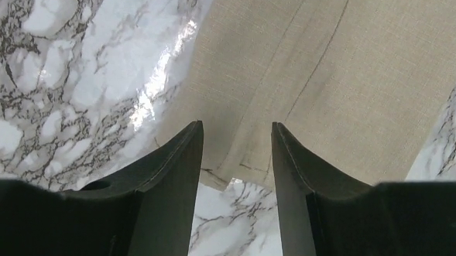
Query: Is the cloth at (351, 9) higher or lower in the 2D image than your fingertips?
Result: In the 2D image, the cloth at (351, 9) appears higher than the fingertips.
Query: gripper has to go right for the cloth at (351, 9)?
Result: yes
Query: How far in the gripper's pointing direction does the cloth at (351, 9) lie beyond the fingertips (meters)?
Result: 0.090 m or so.
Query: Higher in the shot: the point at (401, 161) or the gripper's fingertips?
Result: The gripper's fingertips are higher in the shot.
